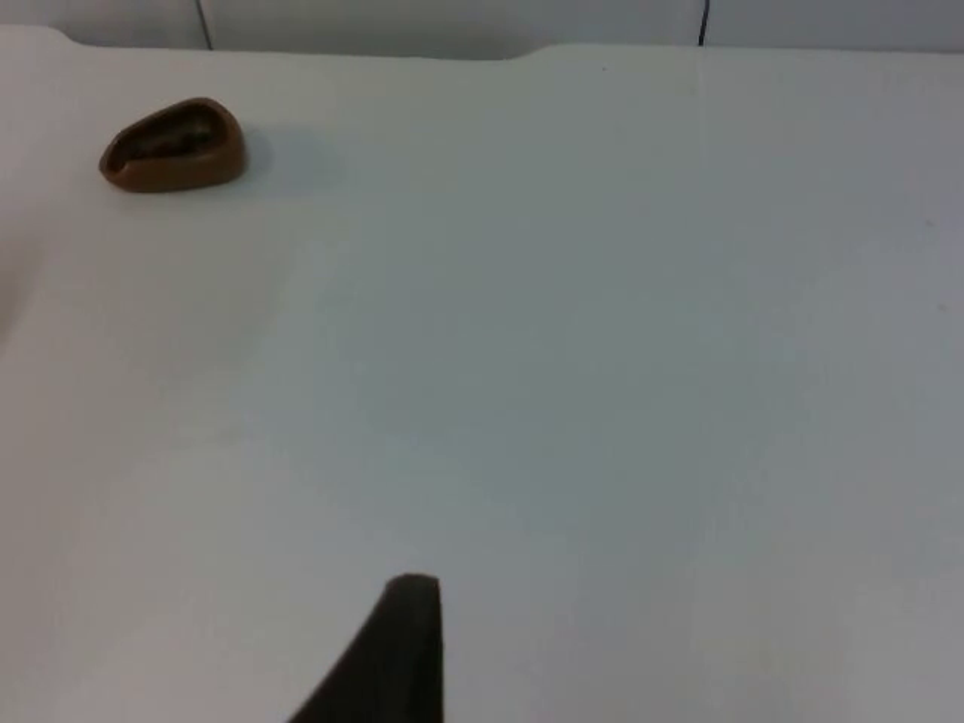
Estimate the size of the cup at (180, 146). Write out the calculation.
Physical size ~ 9.4 cm
Edges: (100, 162), (243, 134)
Size in pixels = sqrt((243 - 100)**2 + (162 - 134)**2) = 146 px
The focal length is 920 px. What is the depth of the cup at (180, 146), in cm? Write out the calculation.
Distance = focal length * physical size / size in pixels = 920 * 9.4 / 146 = 59.2 cm
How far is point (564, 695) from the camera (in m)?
0.39
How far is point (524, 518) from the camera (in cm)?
44.8
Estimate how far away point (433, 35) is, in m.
0.74
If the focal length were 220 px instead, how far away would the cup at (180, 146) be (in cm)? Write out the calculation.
Distance = focal length * physical size / size in pixels = 220 * 9.4 / 146 = 14.2 cm
